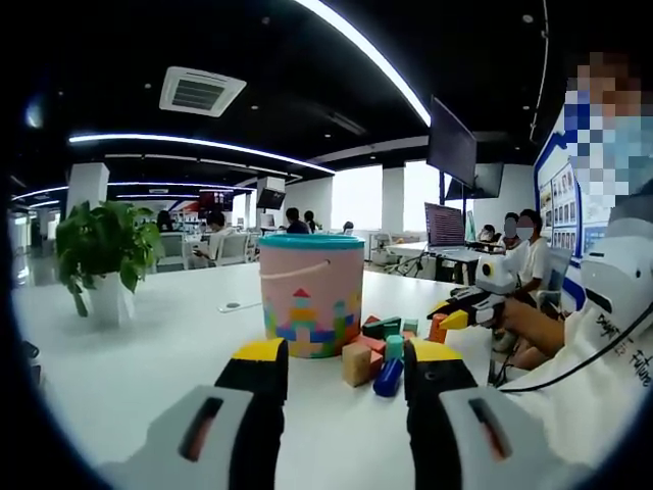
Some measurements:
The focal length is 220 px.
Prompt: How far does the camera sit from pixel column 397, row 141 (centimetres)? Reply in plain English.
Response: Pixel column 397, row 141 appears at a camera distance of 396 cm.

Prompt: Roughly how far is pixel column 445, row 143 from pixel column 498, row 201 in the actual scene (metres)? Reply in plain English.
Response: The 3D distance between pixel column 445, row 143 and pixel column 498, row 201 comes to 3.79 m.

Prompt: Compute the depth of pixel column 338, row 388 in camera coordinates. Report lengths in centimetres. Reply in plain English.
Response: The camera is separated from pixel column 338, row 388 by 26 cm.

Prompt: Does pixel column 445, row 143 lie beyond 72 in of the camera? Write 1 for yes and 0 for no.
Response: 0

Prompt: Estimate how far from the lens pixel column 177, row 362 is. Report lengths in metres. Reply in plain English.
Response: The distance between the lens and pixel column 177, row 362 is 0.24 m.

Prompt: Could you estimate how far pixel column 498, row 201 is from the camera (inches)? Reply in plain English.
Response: From the viewpoint of this photo, pixel column 498, row 201 is 136 in away.

